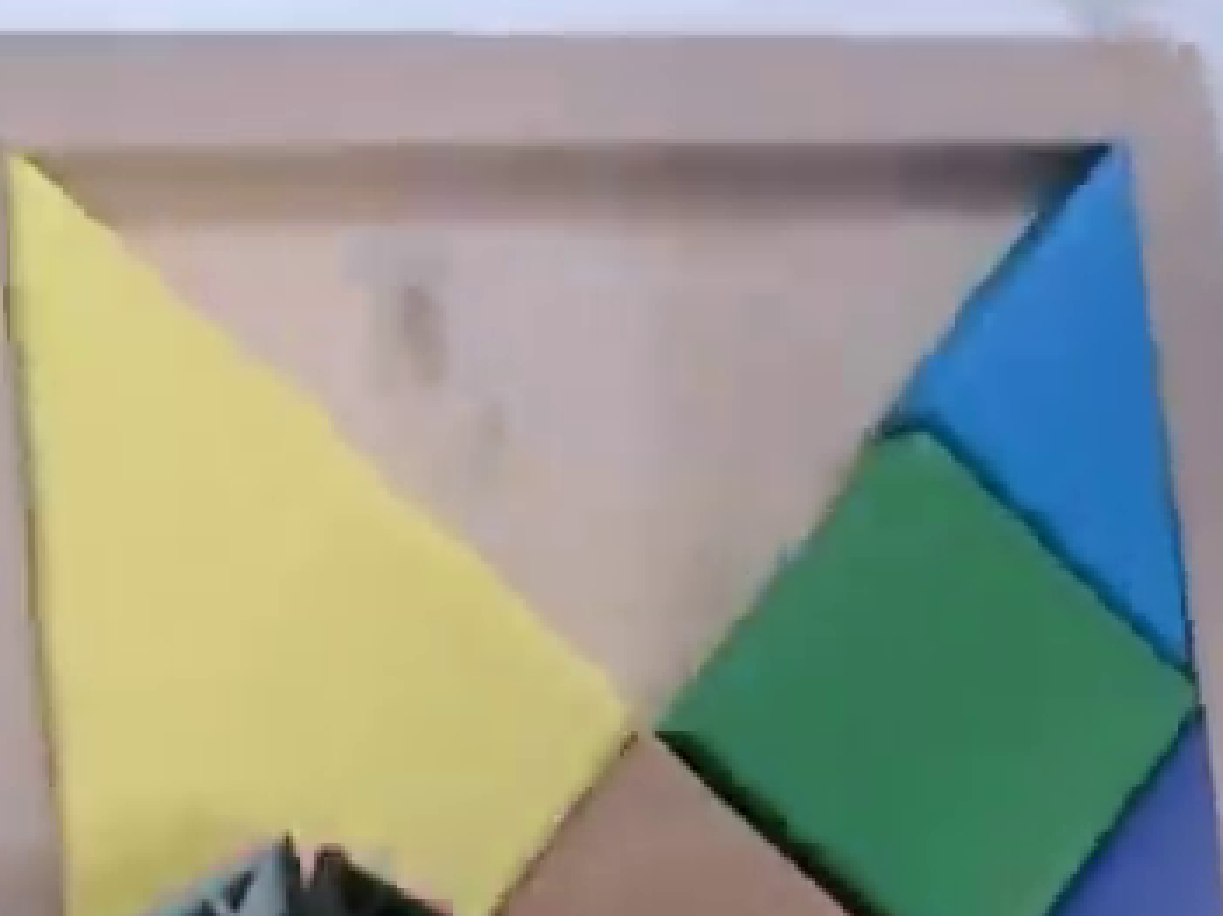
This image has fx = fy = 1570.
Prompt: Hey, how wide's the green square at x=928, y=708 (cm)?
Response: 3.7 cm

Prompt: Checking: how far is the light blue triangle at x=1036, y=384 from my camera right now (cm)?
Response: 14.3 cm

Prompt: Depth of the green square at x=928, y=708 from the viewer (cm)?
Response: 13.9 cm

